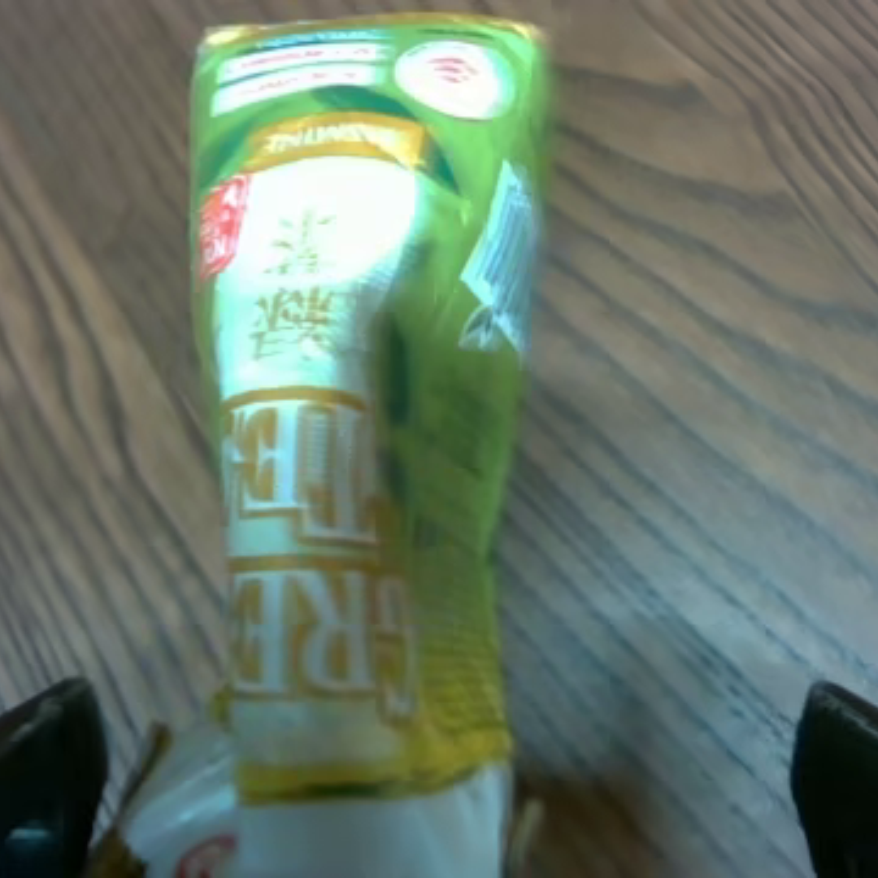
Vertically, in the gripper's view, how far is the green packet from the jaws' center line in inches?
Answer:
It's 2.6 inches up.
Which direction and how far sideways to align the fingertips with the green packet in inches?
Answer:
Estimate: 0.4 inches to the left.
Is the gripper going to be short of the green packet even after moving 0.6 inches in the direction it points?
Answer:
yes
